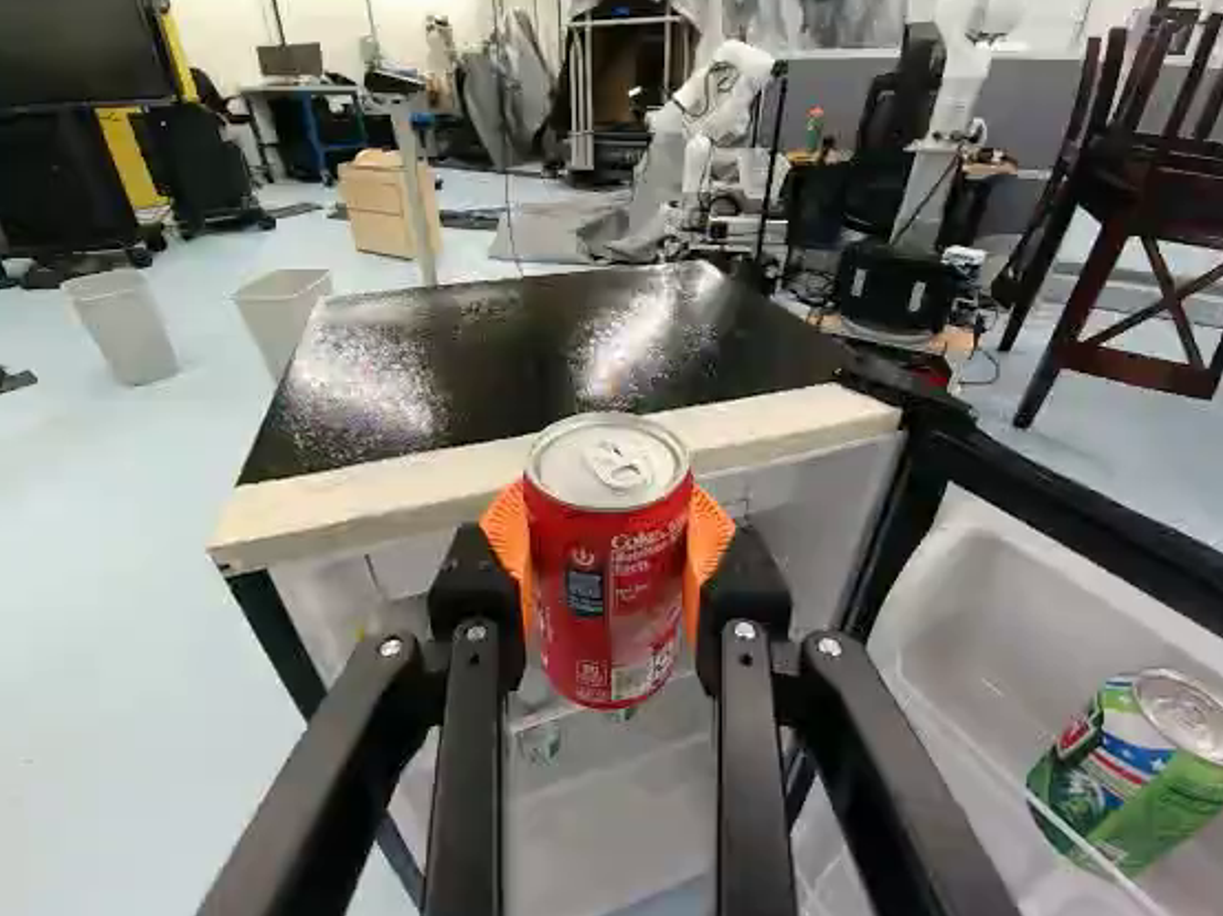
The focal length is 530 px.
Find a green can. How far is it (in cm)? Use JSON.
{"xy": [1151, 760], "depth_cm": 24.2}
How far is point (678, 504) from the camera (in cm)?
17.0
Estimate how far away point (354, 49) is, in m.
6.414
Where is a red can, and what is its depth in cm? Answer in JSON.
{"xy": [605, 473], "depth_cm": 17.5}
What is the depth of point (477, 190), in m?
5.666
